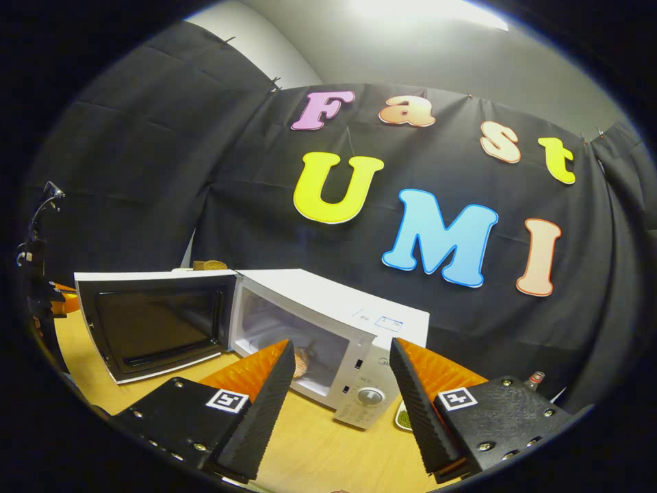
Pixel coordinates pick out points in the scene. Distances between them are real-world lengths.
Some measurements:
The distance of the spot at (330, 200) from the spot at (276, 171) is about 32.7 cm.
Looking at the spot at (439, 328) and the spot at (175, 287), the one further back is the spot at (439, 328).
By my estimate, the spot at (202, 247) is 90.5 cm from the camera.
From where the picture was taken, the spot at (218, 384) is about 7.6 cm away.
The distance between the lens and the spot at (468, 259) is 57.6 cm.
